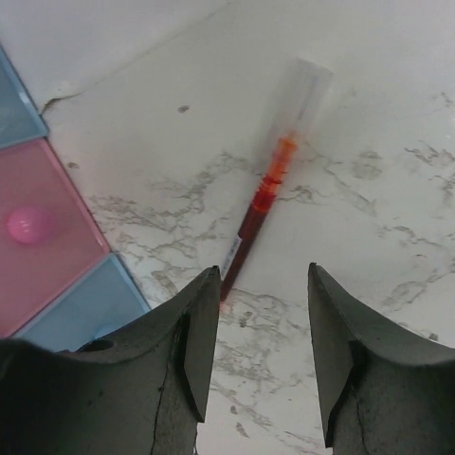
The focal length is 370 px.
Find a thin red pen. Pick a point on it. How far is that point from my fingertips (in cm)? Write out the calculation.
Where the fingertips would meet: pixel (262, 275), depth ≈ 14.9 cm
Thin red pen: pixel (313, 78), depth ≈ 14.6 cm
Ahead = object depth - fingertip depth = 14.6 - 14.9 = -0.3 cm
Right of the fingertips ≈ 2.0 cm
Down from the fingertips ≈ -7.8 cm
Total distance = √(ahead² + right² + down²) = √((-0.3)² + 2.0² + (-7.8)²) = 8.1 cm
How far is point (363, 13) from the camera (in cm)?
13.1
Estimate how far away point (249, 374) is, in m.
0.237
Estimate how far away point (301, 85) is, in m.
0.149
